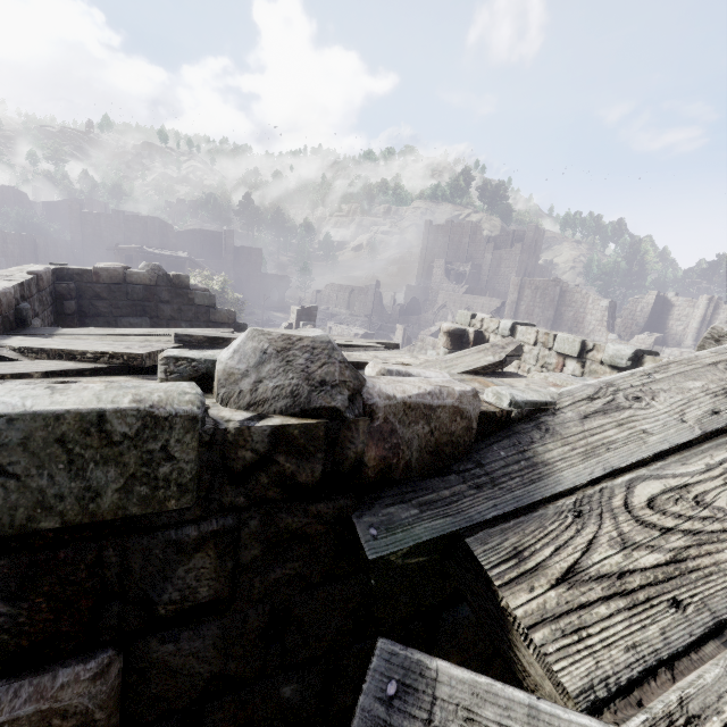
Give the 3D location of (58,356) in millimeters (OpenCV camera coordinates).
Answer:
(-3166, -77, 3773)

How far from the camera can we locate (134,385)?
1.13m

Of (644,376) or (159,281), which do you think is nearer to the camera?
(644,376)

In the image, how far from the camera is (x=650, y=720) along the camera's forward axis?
3.11 feet

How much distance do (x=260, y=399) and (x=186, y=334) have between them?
474 centimetres

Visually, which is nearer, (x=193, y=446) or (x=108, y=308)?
(x=193, y=446)

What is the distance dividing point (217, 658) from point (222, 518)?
614 mm

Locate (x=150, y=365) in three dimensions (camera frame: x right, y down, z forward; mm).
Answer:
(-2121, 17, 3619)

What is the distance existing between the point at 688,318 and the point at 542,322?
43.8 ft

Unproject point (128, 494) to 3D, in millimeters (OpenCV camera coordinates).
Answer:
(-684, 382, 1060)

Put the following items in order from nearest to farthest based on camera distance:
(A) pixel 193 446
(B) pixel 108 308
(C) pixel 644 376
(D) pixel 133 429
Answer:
(D) pixel 133 429
(A) pixel 193 446
(C) pixel 644 376
(B) pixel 108 308

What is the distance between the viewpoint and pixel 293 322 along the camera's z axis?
2158 cm

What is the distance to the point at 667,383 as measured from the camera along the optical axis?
89.7 inches

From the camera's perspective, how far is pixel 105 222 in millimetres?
49781

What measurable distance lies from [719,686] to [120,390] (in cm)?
190

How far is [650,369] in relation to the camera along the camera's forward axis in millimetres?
2406

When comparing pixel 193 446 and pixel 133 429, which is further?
pixel 193 446

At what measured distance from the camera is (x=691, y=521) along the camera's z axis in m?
1.47

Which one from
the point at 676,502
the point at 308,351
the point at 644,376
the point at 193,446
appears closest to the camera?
the point at 193,446

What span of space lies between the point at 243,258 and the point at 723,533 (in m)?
74.5

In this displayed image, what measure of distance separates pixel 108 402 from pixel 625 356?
7216 mm

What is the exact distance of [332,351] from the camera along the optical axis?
144 centimetres

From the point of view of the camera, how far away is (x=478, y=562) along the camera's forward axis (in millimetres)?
1312
